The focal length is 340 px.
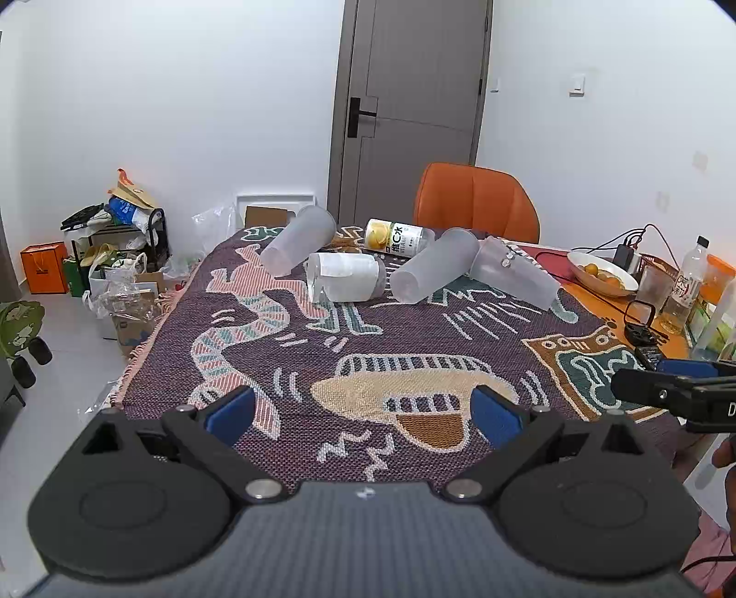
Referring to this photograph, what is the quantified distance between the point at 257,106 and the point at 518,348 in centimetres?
171.0

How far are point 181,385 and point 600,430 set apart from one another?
0.334 m

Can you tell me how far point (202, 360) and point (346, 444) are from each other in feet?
0.587

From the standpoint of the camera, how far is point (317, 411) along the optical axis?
11.67 inches

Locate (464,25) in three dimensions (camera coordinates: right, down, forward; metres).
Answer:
(0.562, -1.577, 1.375)

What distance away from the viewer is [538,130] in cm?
122.0

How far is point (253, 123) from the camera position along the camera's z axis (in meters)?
1.533

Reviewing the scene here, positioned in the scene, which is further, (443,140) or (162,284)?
(443,140)

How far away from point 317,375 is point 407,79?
1768mm

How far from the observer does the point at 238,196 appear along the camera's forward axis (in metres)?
1.708

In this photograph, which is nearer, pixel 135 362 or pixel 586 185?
pixel 135 362

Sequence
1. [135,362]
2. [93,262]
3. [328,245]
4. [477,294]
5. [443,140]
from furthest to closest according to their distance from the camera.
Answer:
1. [443,140]
2. [93,262]
3. [328,245]
4. [477,294]
5. [135,362]

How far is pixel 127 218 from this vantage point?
142.4cm

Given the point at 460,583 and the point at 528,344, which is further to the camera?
the point at 528,344

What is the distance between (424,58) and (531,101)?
2.120ft

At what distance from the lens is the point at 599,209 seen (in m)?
0.959

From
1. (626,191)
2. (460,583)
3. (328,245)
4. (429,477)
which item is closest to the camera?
(460,583)

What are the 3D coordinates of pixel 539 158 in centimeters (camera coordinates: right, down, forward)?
(76.0, -64.3, 124.8)

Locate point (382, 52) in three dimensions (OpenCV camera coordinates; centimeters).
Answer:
(9.3, -133.0, 142.9)

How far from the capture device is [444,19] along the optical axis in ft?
4.431

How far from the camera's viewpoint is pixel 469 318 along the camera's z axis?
45.8 centimetres

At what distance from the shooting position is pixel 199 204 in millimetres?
1692

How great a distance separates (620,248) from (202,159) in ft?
6.141
